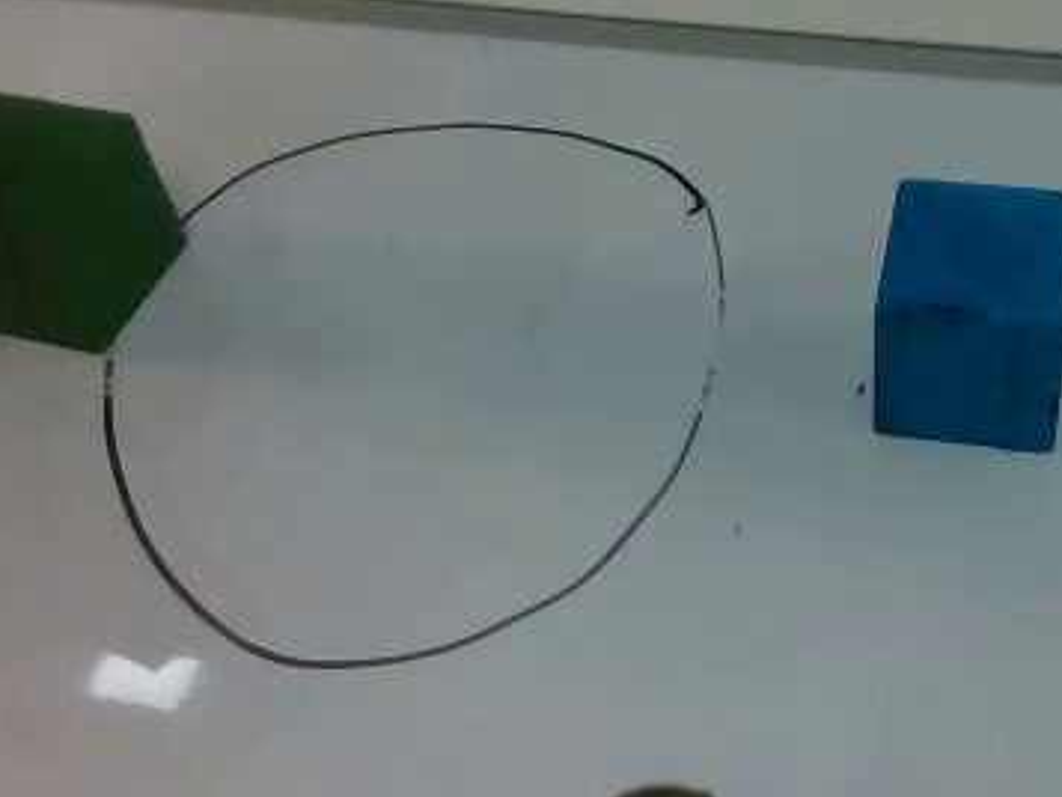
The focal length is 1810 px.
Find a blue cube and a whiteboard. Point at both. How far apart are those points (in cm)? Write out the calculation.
Blue cube: at (980, 257), depth ~ 45.2 cm
Whiteboard: at (980, 694), depth ~ 43.0 cm
Offset in the image plane ~ 10.6 cm
Depth offset = 45.2 - 43.0 = 2.2 cm
Straight-line distance = sqrt(offset in the image plane**2 + depth offset**2) = sqrt(10.6**2 + 2.2**2) = 10.8 cm
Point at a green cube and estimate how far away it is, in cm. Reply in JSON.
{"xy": [40, 224], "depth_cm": 48.9}
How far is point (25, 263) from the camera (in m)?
0.498
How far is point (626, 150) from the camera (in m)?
0.569
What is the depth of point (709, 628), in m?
0.446
